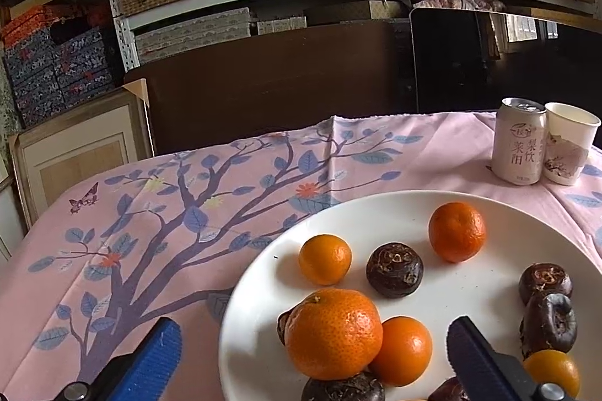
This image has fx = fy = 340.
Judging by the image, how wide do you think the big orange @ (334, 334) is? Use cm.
I'd estimate 4.5 centimeters.

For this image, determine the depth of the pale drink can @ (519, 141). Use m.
0.307 meters or so.

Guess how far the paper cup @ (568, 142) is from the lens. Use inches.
Estimated at 11.4 inches.

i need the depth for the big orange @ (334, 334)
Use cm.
Its depth is about 14.1 centimeters.

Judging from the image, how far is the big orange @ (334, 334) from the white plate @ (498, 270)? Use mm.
Roughly 162 millimeters in a straight line.

